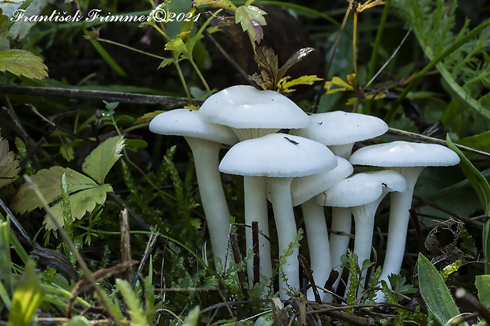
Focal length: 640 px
gripper aperture needed for the small mushroom @ column 278, row 182?
(A) 0.026 meters
(B) 0.015 meters
(C) 0.079 meters
(D) 0.046 meters
A
What's the camera depth reading for the yellow-green leaf @ column 49, row 187?
(A) 1.436 meters
(B) 0.340 meters
(C) 0.699 meters
(D) 0.166 meters
D
I'm curious how wide the white mushroom @ column 254, row 125 is.
(A) 0.014 meters
(B) 0.027 meters
B
What gripper opening do I need for the white mushroom stem @ column 212, row 195? (Unit: m)
0.006 meters.
